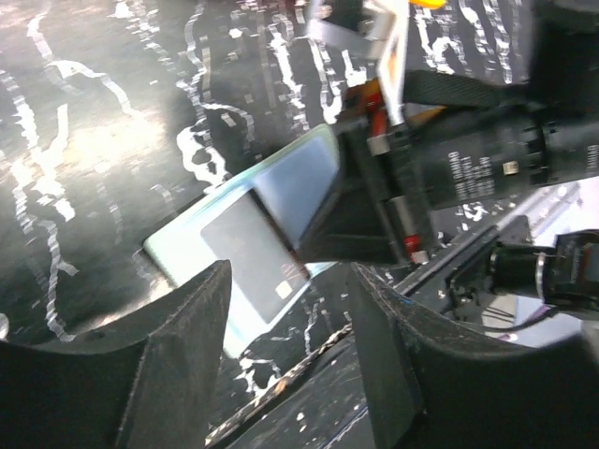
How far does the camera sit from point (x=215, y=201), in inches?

10.0

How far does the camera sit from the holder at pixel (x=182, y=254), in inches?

9.4

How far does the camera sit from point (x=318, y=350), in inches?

12.3

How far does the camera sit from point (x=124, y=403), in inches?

2.3

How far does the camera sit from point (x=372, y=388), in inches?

4.3

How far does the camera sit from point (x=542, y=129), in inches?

6.5

